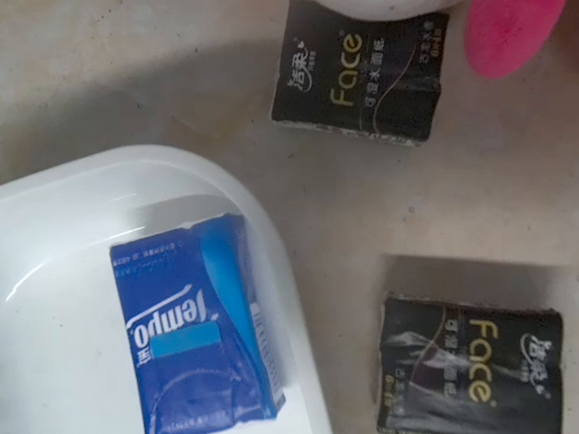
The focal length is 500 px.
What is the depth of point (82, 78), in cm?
23.5
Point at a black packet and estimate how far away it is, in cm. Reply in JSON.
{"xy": [356, 81], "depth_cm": 18.9}
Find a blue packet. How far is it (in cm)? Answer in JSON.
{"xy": [199, 346], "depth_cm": 18.1}
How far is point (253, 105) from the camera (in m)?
0.219
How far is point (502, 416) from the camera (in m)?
0.170
